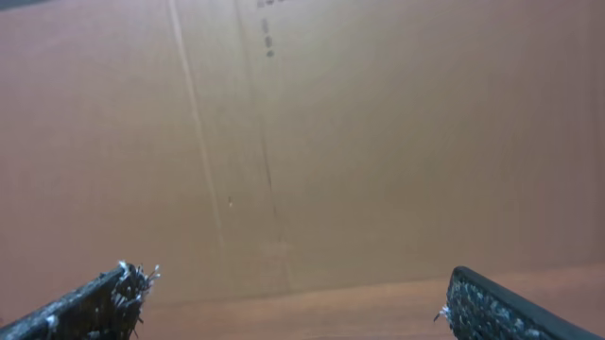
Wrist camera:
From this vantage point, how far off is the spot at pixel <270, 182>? about 66.8 cm
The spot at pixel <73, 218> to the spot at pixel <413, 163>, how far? about 81.5 cm
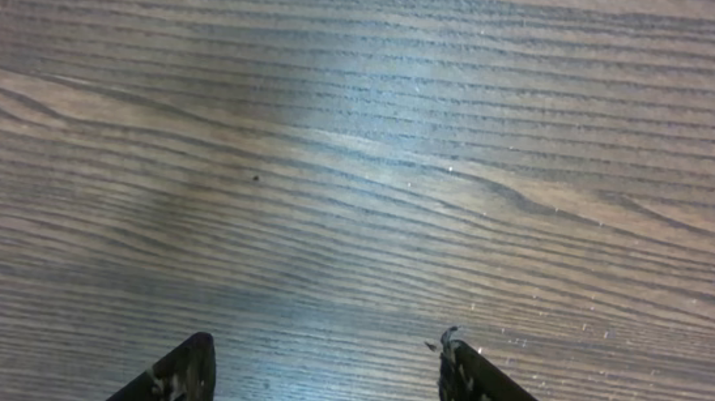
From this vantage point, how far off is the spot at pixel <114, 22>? about 15.8 cm
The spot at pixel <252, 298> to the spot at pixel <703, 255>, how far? about 21.7 cm
